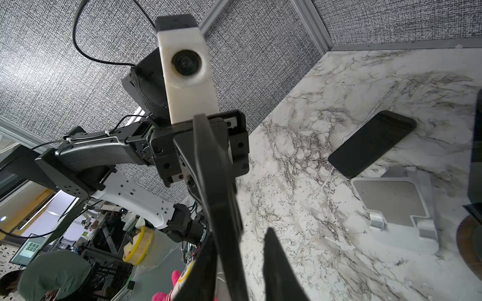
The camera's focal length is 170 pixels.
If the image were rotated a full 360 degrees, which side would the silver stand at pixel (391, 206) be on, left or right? right
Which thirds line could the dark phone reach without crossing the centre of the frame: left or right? right
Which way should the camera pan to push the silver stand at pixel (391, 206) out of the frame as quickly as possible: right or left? left
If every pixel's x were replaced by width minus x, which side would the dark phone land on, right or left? left
